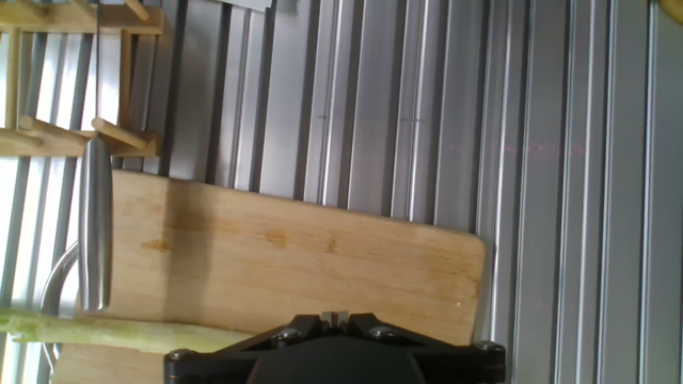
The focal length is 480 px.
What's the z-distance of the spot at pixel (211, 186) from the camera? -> 16.1 inches, roughly.
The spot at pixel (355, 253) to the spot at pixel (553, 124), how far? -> Looks like 8.6 inches.
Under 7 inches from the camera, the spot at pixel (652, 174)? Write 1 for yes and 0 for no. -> 0
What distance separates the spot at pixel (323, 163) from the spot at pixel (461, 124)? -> Looks like 5.2 inches.
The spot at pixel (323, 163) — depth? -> It's 17.0 inches away.
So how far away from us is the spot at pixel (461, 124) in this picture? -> The spot at pixel (461, 124) sits about 17.3 inches away.
